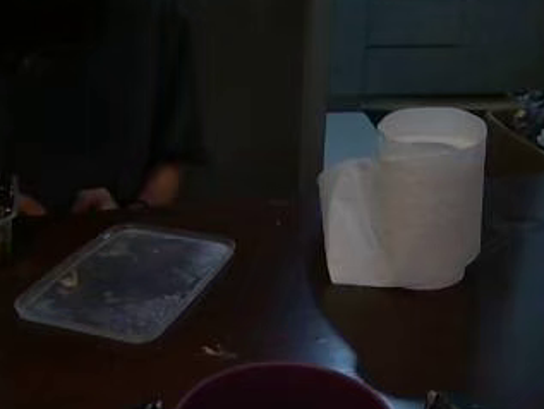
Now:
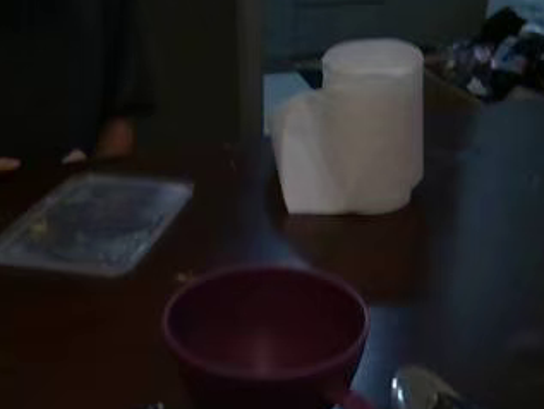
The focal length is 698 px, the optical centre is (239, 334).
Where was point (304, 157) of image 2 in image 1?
[352, 225]
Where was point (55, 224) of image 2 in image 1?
[86, 280]
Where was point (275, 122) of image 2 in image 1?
[325, 185]
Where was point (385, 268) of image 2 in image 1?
[429, 357]
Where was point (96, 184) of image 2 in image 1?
[135, 237]
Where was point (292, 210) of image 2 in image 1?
[336, 280]
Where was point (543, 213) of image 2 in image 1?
out of view
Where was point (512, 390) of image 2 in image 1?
out of view
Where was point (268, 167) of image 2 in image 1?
[315, 229]
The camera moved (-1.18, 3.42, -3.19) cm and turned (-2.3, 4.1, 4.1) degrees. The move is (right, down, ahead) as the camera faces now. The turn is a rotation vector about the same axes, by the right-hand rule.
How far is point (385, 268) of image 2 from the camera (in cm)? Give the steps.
Match in image 1: (429, 357)
Lens distortion: small
Without the rotation = (429, 357) rotated by (2.3, -4.1, -4.1) degrees = (376, 317)
Parallax in y = 317 - 268 = 49 px
Pixels from centre = 317 - 334 = -17 px
Depth = (focal length * move down - pixels from centre * move ahead) / parallax = (698 * 3.42 - (-17) * (-3.19)) / 49 = (2387.16 - 54.23) / 49 = 2332.93 / 49 = 47.6 cm
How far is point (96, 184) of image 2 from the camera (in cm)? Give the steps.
Match in image 1: (135, 237)
Lens distortion: small
Without the rotation = (135, 237) rotated by (2.3, -4.1, -4.1) degrees = (75, 216)
Parallax in y = 216 - 184 = 32 px
Pixels from centre = 216 - 334 = -118 px
Depth = (focal length * move down - pixels from centre * move ahead) / parallax = (698 * 3.42 - (-118) * (-3.19)) / 32 = (2387.16 - 376.42) / 32 = 2010.74 / 32 = 62.8 cm
